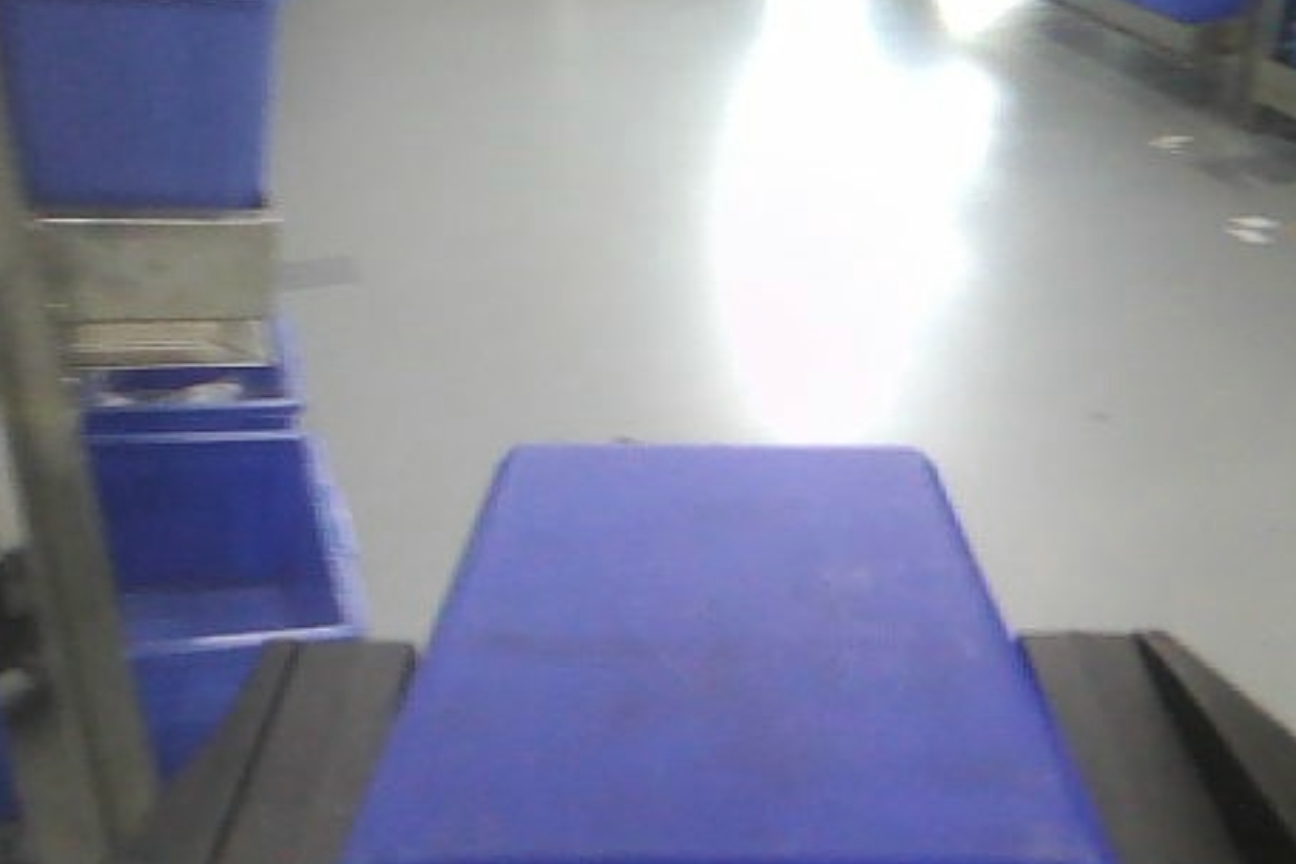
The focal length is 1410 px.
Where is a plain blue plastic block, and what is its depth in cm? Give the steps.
Location: (726, 800)
Opposite edges: (382, 761), (1067, 761)
Size in the image = 1067 − 382 = 685 px
Real size ≈ 3.9 cm
Distance from the camera = focal length × real size ÷ size in the image = 1410 × 3.9 ÷ 685 = 8.0 cm
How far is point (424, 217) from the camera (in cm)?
302.4
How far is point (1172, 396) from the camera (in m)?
2.408
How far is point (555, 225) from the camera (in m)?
3.002
